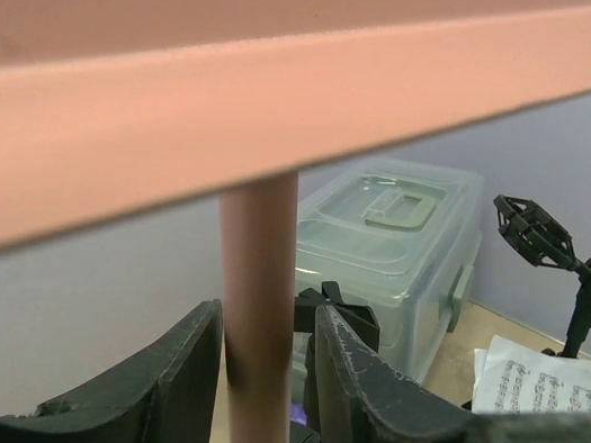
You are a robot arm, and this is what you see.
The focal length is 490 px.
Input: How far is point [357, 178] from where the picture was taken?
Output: Roughly 26.9 in
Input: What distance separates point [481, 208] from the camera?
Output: Roughly 28.1 in
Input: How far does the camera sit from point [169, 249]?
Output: Roughly 24.1 in
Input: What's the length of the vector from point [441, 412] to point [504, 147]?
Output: Roughly 29.8 in
